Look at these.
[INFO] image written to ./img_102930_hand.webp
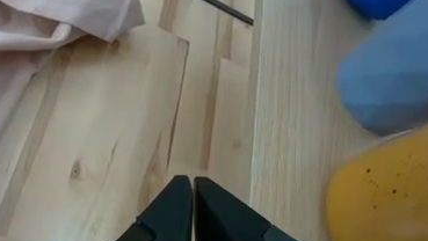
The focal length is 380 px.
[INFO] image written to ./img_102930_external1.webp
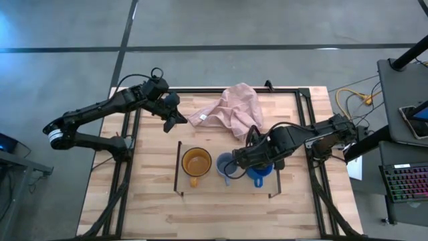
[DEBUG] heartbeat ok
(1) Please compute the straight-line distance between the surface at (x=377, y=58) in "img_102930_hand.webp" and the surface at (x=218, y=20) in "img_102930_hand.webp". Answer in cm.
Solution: The 3D distance between the surface at (x=377, y=58) in "img_102930_hand.webp" and the surface at (x=218, y=20) in "img_102930_hand.webp" comes to 26.2 cm.
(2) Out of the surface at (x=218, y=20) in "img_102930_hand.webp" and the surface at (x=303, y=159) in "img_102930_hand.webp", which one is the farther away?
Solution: Seen from the camera, of the surface at (x=218, y=20) in "img_102930_hand.webp" and the surface at (x=303, y=159) in "img_102930_hand.webp" the further one is the surface at (x=218, y=20) in "img_102930_hand.webp".
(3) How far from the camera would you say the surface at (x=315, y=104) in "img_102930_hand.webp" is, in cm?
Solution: The distance from the camera to the surface at (x=315, y=104) in "img_102930_hand.webp" is 28.1 cm.
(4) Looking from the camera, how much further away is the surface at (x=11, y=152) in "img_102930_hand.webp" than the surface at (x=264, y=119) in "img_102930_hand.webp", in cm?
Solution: Behind the surface at (x=264, y=119) in "img_102930_hand.webp", at a greater camera distance, sits the surface at (x=11, y=152) in "img_102930_hand.webp", by 4.4 cm.
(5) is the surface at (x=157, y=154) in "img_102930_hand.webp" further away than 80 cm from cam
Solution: no
